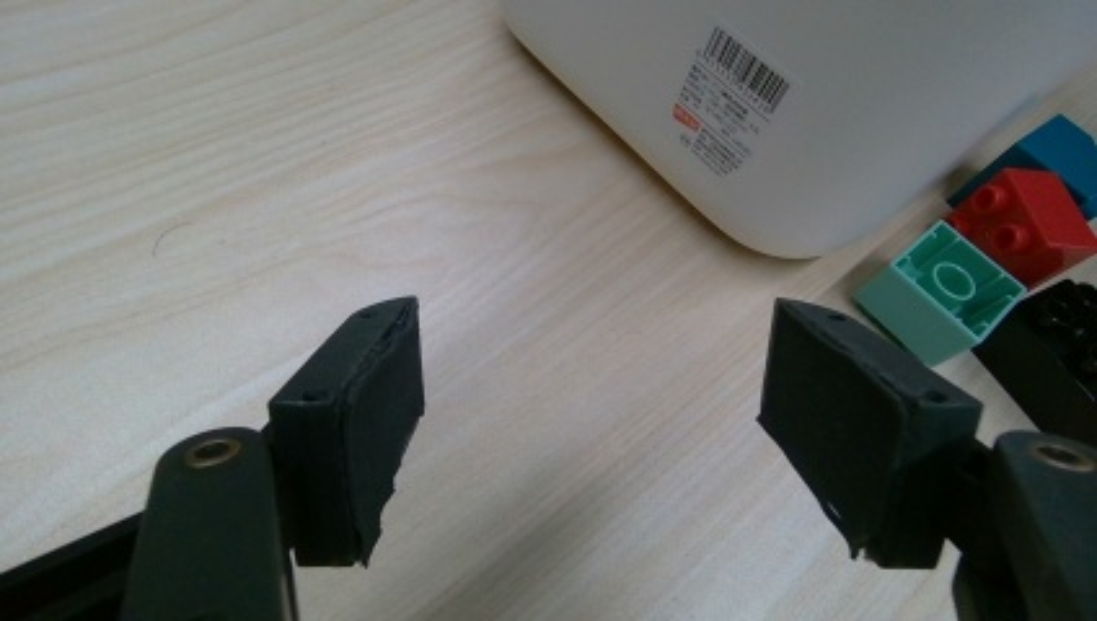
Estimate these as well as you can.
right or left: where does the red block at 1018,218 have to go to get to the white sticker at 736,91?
Left.
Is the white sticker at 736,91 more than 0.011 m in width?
Yep.
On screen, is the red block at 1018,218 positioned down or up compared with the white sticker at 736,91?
Down.
